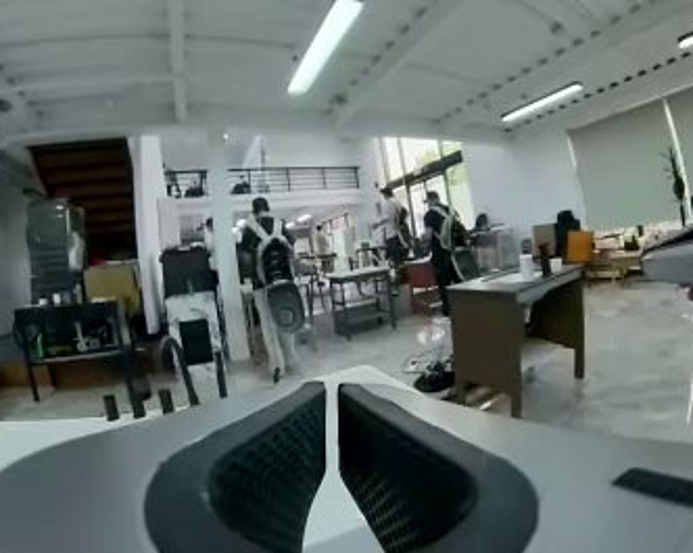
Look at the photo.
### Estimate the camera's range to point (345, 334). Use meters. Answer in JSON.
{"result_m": 3.787}

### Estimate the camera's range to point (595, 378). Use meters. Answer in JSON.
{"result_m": 1.743}

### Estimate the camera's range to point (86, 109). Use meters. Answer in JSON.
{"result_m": 2.358}

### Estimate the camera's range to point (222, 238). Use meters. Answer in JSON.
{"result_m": 3.147}

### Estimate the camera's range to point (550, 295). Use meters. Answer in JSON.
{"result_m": 1.951}

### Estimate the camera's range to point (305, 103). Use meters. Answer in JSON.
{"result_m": 3.394}

